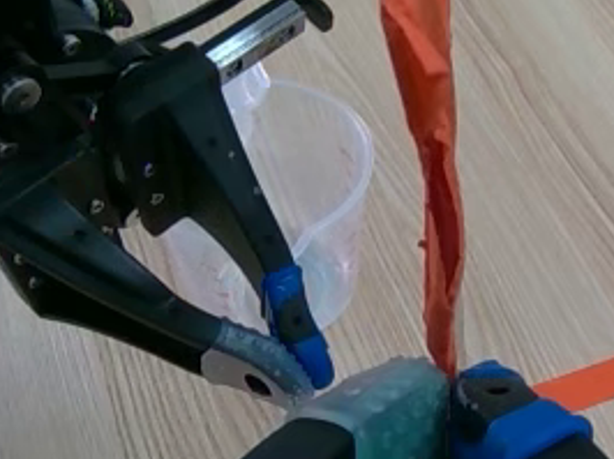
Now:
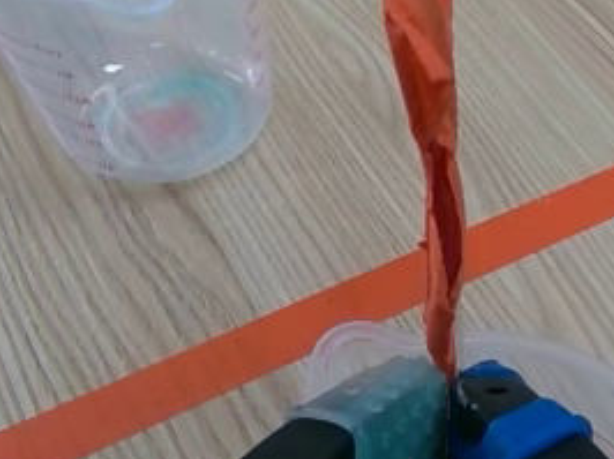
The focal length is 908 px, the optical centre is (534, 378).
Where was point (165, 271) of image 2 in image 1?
[263, 411]
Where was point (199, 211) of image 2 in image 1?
hidden
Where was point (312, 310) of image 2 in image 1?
hidden
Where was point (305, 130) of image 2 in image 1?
[379, 304]
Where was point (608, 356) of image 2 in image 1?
out of view
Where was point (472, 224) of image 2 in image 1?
hidden
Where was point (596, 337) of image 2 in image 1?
out of view
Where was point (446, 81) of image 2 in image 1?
moved
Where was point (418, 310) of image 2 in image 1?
out of view
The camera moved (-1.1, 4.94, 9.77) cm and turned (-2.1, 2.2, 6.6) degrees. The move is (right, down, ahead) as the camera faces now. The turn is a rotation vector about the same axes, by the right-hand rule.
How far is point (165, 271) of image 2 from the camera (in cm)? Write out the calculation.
In image 1: (263, 411)
Lens distortion: small
Without the rotation = (263, 411) rotated by (2.1, -2.2, -6.6) degrees = (229, 411)
Parallax in y = 411 - 271 = 140 px
Pixels from centre = 411 - 378 = 33 px
Depth = (focal length × move down - pixels from centre × move ahead) / parallax = (908 × 4.94 - 33 × 9.77) / 140 = (4485.52 - 322.41) / 140 = 4163.11 / 140 = 29.7 cm
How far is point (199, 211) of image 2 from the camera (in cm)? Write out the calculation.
In image 1: hidden, so can't triangulate
Depth by eye ≈ 30.7 cm
